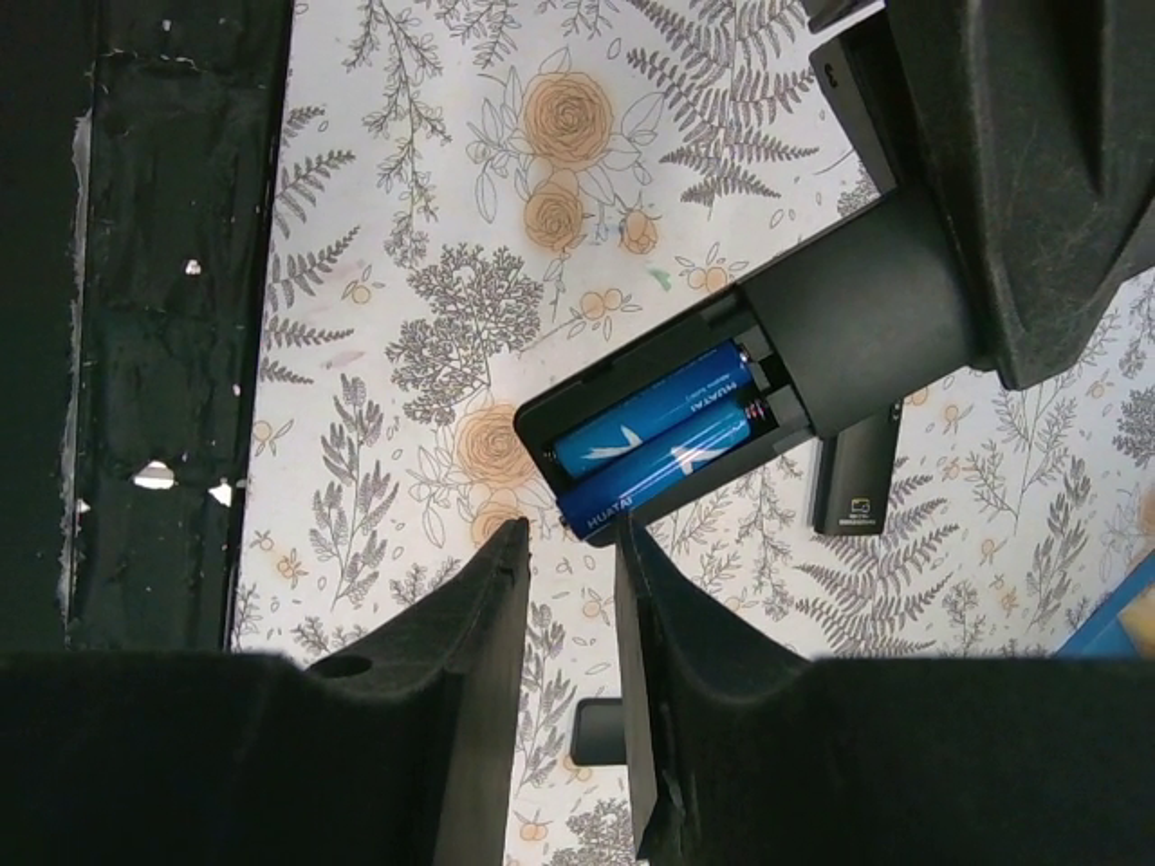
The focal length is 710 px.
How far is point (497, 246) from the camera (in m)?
0.31
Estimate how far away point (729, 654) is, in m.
0.08
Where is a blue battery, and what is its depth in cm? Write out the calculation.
Position in the image: (695, 386)
Edge pixels: (561, 464), (742, 359)
Apparent size = √((742 − 561)² + (464 − 359)²) = 209 px
Real size ≈ 4.2 cm
Distance from the camera = focal length × real size ÷ apparent size = 710 × 4.2 ÷ 209 = 14.3 cm
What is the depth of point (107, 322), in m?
0.28
